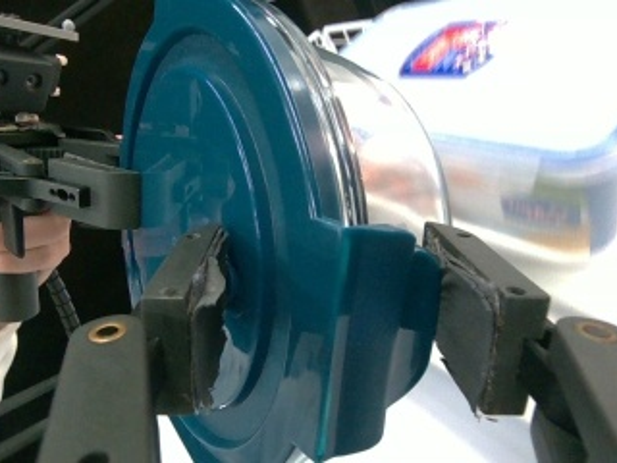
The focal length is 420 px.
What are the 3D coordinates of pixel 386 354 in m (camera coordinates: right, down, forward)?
(0.014, 0.023, 0.078)

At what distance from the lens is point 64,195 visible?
16.5 centimetres

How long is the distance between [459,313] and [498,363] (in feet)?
0.04

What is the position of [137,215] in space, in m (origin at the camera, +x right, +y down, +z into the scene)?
(-0.075, -0.007, 0.181)

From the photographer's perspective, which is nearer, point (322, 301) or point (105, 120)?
point (322, 301)

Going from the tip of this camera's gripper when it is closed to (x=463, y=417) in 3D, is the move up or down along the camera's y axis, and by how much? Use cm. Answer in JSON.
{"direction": "down", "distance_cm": 15.0}

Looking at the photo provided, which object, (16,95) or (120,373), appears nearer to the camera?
(120,373)

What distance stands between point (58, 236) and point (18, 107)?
7.0 cm

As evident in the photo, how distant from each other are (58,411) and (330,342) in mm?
42

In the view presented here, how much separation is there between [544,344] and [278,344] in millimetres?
49

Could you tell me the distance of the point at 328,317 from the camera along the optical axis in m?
0.07

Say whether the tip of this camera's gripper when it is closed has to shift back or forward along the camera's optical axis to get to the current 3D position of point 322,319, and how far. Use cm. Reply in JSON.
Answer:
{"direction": "back", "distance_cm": 3.9}

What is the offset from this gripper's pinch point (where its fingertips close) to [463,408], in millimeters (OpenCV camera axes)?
(129, 144, 250)

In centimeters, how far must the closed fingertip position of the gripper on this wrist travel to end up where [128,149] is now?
12.8

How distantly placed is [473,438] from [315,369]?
1.089 ft

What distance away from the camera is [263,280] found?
0.283 feet

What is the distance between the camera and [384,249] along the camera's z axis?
0.238 ft

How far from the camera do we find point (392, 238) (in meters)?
0.07

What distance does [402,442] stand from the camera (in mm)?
367

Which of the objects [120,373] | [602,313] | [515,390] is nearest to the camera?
[120,373]

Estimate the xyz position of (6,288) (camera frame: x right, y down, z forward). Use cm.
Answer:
(-16.3, 3.1, 21.7)

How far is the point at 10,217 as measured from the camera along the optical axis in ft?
0.57

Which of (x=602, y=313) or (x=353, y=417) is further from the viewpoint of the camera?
(x=602, y=313)

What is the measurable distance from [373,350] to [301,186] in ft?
0.11

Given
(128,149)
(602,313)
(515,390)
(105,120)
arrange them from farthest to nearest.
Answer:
(105,120)
(602,313)
(128,149)
(515,390)

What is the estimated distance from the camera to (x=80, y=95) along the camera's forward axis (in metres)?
1.07

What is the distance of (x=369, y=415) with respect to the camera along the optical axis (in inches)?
3.13
